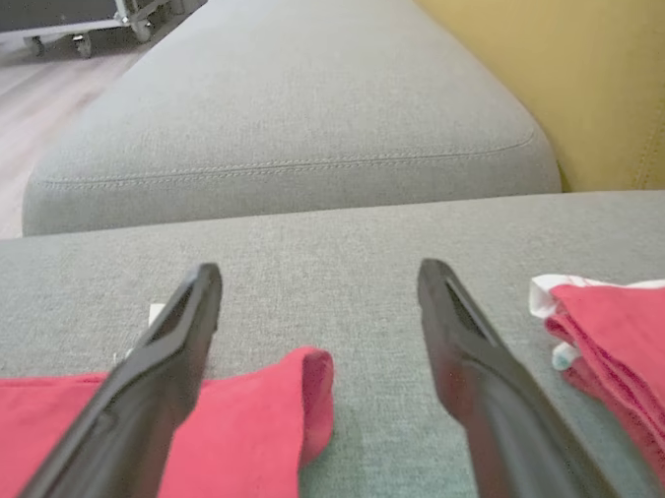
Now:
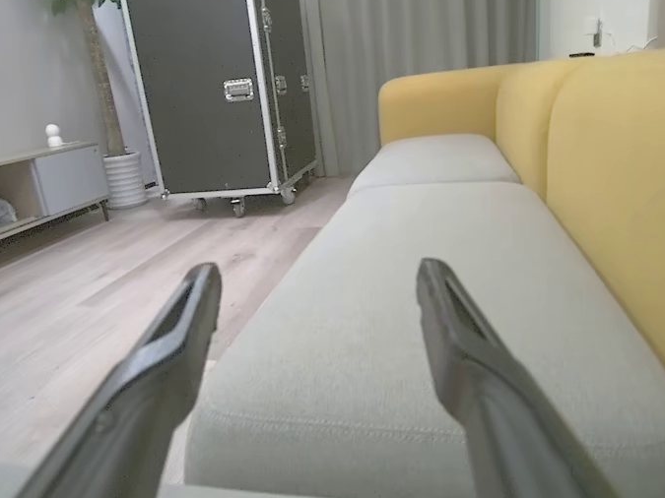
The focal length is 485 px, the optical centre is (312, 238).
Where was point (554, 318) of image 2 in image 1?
[415, 64]
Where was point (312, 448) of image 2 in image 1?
[165, 199]
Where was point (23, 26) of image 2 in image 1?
out of view
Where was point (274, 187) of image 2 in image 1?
[122, 18]
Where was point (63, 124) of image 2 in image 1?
out of view
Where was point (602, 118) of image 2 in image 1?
out of view
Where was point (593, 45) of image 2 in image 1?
out of view
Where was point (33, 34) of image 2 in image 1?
out of view
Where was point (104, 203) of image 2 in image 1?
out of view
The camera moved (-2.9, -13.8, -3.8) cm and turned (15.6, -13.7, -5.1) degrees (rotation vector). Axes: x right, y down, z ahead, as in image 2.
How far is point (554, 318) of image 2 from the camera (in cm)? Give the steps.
Same point in image 1: (415, 64)
Lens distortion: small
With the camera's turn undone = (415, 64) rotated by (-15.6, 13.7, 5.1) degrees = (546, 210)
Disparity in y = 210 − 318 = -108 px
Pixels from centre = 210 − 238 = -28 px
Depth = (focal length × move down − pixels from centre × move ahead) / disparity = (485 × (-13.8) − (-28) × (-3.8)) / (-108) = (-6693 − 106.4) / (-108) = -6799.4 / (-108) = 63.0 cm
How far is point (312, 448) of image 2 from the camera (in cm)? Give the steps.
Same point in image 1: (165, 199)
Lens distortion: small
With the camera's turn undone = (165, 199) rotated by (-15.6, 13.7, 5.1) degrees = (283, 324)
Disparity in y = 324 − 448 = -124 px
Pixels from centre = 324 − 238 = 86 px
Depth = (focal length × move down − pixels from centre × move ahead) / disparity = (485 × (-13.8) − 86 × (-3.8)) / (-124) = (-6693 − (-326.8)) / (-124) = -6366.2 / (-124) = 51.3 cm
